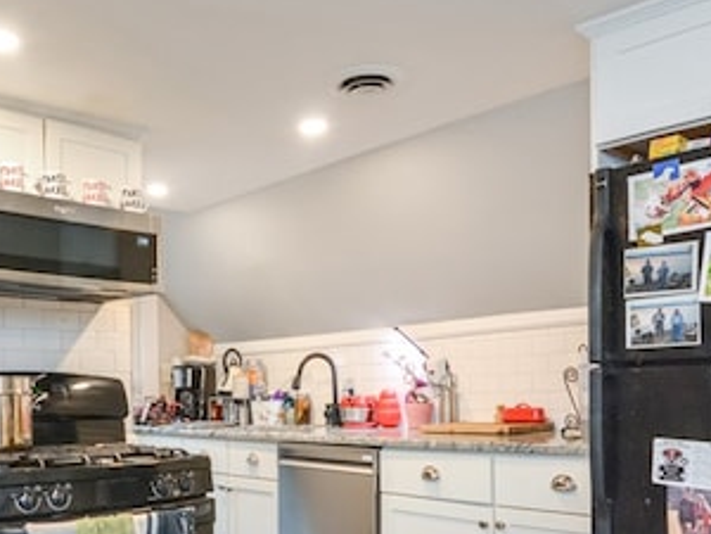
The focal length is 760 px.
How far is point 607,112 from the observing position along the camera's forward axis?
8.05 ft

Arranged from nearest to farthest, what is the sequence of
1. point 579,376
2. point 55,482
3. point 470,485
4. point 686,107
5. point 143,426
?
point 55,482, point 686,107, point 470,485, point 579,376, point 143,426

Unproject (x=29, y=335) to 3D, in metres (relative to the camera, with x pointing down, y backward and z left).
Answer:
(0.29, -3.12, 1.42)

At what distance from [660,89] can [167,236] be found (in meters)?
2.98

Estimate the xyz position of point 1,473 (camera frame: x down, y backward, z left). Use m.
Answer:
(0.52, -1.78, 0.91)

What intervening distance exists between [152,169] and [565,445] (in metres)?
2.29

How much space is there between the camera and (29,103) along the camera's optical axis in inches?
111

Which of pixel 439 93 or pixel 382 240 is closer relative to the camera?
pixel 439 93

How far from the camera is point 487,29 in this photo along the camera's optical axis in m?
2.52

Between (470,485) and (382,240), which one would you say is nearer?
(470,485)

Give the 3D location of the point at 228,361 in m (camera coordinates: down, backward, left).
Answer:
(0.60, -4.68, 0.80)

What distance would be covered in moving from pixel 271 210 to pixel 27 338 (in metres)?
1.51

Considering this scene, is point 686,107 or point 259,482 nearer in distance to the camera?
point 686,107

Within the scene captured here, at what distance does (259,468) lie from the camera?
3403mm

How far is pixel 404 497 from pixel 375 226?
1343 mm

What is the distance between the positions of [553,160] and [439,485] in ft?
4.26

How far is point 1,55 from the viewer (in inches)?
95.4

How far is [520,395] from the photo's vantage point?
11.2 ft

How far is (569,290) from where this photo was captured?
3306 millimetres

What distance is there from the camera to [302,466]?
3.23 metres

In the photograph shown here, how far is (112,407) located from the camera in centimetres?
317

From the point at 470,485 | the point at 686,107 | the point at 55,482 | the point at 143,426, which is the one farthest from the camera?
the point at 143,426

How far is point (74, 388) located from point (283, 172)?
1508 mm
